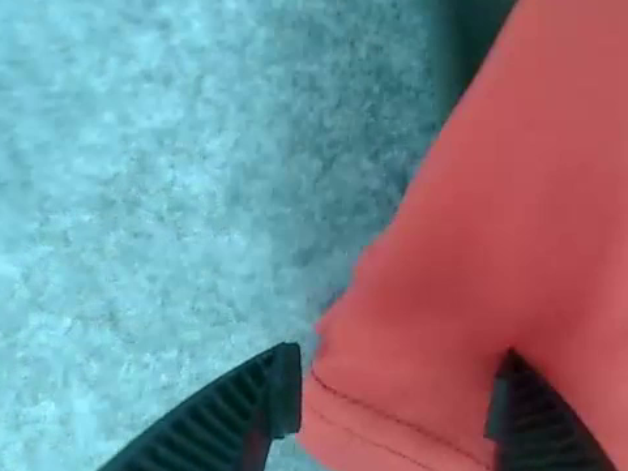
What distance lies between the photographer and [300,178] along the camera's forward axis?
12.2 cm

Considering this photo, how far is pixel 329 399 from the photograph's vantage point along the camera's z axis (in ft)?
0.454

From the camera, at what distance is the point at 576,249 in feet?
0.373

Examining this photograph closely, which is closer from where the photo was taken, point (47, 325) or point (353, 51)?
point (353, 51)

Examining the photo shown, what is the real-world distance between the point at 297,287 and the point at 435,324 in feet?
0.102

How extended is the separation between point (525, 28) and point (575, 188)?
0.031m

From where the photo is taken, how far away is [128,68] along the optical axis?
0.117 meters

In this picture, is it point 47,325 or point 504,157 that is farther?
point 47,325

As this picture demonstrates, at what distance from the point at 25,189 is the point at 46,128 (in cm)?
1.4

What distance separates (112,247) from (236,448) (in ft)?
0.183

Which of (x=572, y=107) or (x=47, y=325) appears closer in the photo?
(x=572, y=107)

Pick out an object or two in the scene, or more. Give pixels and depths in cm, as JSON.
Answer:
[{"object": "red shirt", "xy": [588, 214], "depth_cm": 11.2}]

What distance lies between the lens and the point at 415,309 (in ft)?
0.398

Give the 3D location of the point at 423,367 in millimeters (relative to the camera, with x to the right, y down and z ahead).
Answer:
(24, 29, 126)

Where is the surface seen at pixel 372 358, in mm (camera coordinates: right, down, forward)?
(13, 27, 128)

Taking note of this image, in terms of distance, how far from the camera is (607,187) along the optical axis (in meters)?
0.112

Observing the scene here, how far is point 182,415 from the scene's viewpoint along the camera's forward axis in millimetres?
103

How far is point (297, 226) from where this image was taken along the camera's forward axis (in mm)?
125
